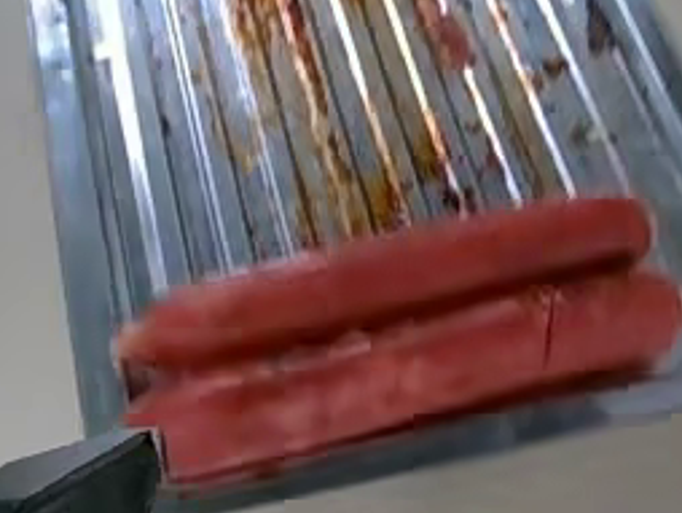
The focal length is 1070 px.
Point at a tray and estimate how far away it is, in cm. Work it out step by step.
Location: (366, 14)
Edges: (49, 128), (662, 37)
Span in pixels = sqrt((662 - 49)^2 + (128 - 37)^2) = 620 px
Physical span: about 15.9 cm
Distance = focal length * physical span / span in pixels = 1070 * 15.9 / 620 = 27.4 cm
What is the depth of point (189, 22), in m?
0.271
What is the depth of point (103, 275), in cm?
22.2
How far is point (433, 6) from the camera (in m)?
0.288
